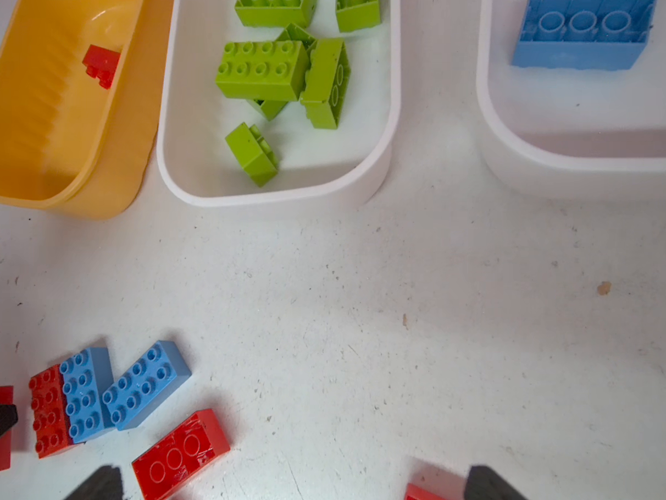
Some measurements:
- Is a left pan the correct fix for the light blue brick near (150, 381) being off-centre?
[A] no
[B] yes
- B
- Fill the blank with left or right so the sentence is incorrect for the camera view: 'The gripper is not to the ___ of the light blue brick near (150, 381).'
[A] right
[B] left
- A
